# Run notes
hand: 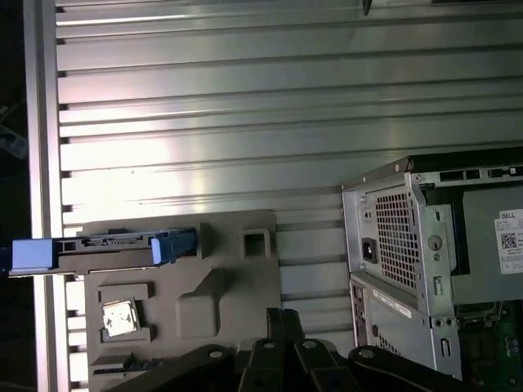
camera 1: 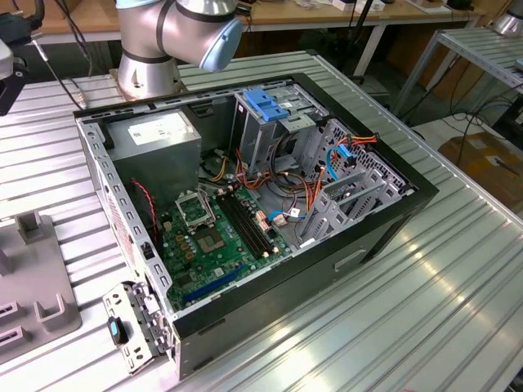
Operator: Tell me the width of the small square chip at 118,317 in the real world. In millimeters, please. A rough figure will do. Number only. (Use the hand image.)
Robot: 35
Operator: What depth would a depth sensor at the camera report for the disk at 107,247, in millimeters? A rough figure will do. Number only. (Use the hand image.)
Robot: 215
